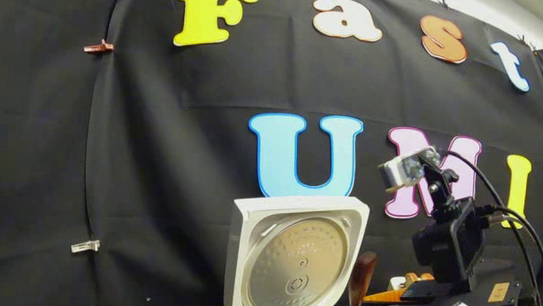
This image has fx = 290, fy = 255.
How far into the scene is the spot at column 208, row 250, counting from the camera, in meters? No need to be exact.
0.77 meters
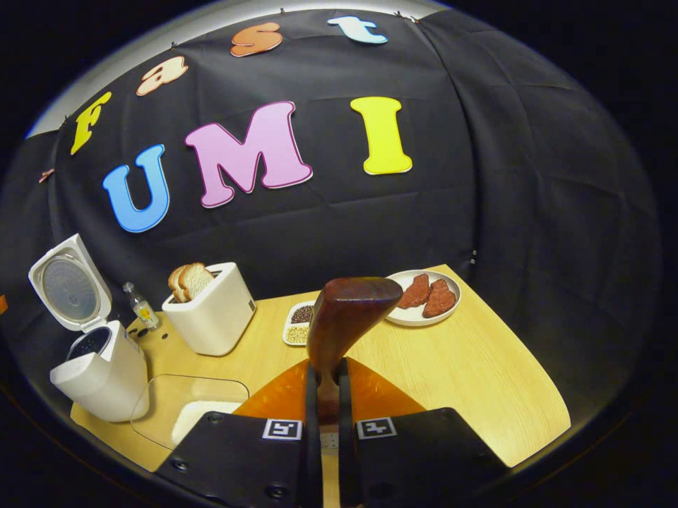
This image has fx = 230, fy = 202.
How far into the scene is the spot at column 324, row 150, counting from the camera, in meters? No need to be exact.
0.59 meters
